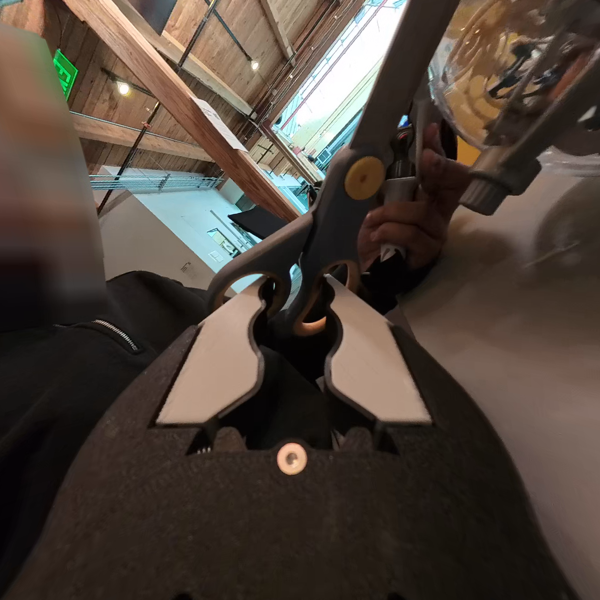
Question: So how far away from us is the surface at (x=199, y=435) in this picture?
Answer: About 2.4 in.

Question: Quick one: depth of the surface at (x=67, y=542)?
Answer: About 1.7 in.

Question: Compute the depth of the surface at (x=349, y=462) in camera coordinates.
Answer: About 2.0 in.

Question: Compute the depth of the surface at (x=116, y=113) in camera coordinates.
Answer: About 126.4 in.

